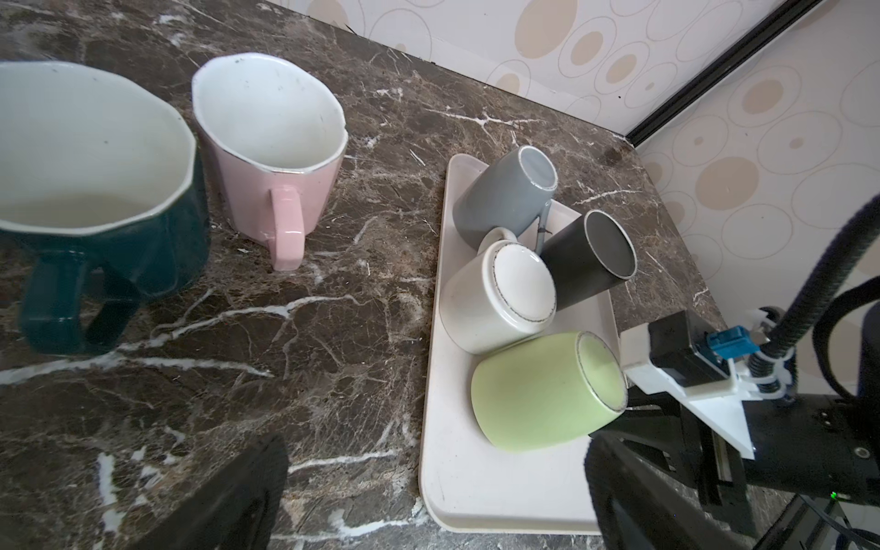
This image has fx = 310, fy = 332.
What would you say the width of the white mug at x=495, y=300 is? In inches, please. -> 4.2 in.
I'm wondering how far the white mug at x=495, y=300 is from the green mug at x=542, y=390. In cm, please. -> 7.1 cm.
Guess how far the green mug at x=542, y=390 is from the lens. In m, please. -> 0.232 m.
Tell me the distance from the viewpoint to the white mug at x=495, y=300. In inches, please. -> 9.7 in.
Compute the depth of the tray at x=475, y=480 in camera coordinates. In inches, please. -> 10.4 in.
